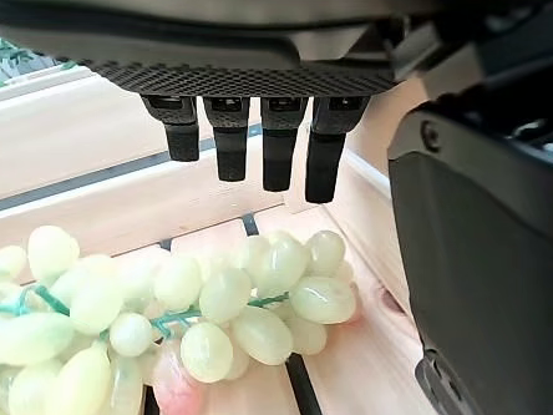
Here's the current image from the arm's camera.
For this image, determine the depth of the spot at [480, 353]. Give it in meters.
0.070 m
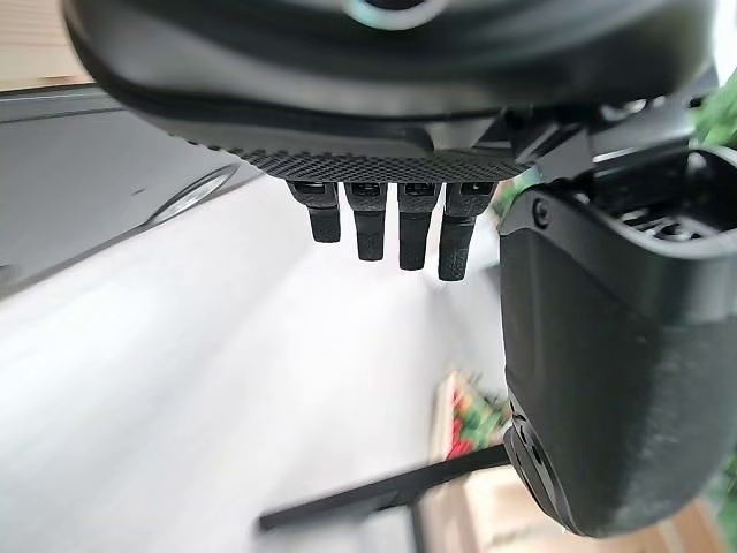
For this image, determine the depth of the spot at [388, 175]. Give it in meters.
0.081 m
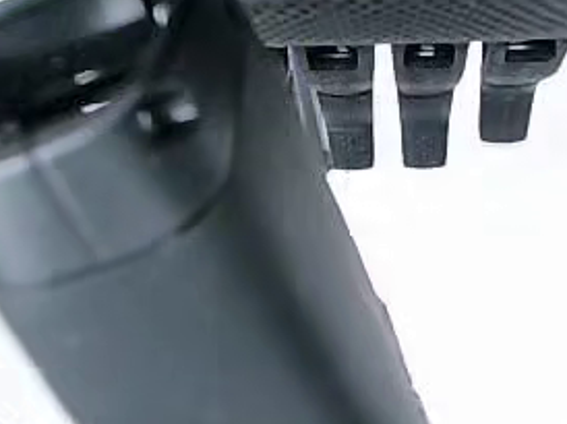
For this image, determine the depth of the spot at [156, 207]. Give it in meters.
0.056 m
